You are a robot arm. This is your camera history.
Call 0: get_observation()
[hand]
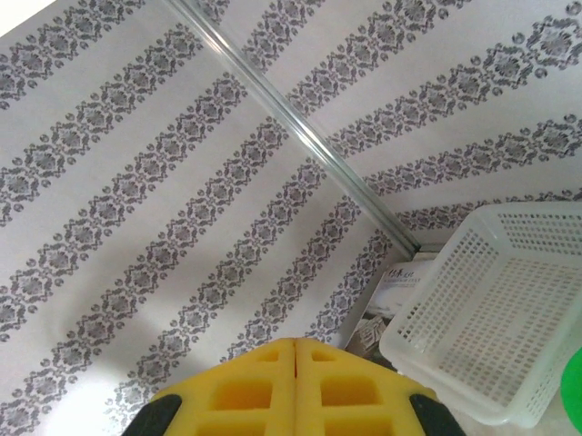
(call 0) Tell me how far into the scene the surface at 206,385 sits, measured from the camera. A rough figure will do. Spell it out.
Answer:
Sixty-seven millimetres.
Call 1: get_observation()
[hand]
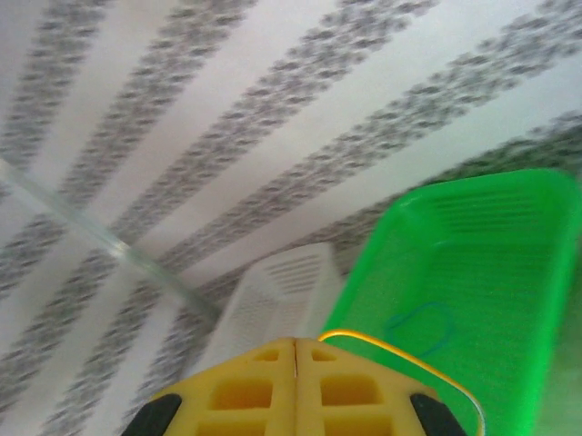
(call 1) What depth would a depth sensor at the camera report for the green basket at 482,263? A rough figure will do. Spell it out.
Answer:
Four hundred eighty-six millimetres.
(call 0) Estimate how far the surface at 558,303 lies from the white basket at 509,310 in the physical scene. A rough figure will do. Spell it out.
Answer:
Seventy-two millimetres.
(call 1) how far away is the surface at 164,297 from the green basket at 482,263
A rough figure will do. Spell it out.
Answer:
Seven hundred fifty-two millimetres.
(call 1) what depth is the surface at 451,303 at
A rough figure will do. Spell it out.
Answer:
Four hundred eighty-three millimetres.
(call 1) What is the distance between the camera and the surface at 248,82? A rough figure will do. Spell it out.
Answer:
Four hundred ninety-nine millimetres.
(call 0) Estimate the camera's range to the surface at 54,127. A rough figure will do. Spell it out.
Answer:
Six hundred forty-seven millimetres.
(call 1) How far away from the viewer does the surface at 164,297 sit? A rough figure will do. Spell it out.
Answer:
Nine hundred thirty millimetres.
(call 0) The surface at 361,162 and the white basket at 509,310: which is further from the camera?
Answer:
The surface at 361,162.
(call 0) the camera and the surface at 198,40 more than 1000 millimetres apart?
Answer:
No.
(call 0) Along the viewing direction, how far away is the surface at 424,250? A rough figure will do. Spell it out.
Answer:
Nine hundred twenty-nine millimetres.
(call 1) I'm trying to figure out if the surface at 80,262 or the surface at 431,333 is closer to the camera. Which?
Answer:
The surface at 431,333.
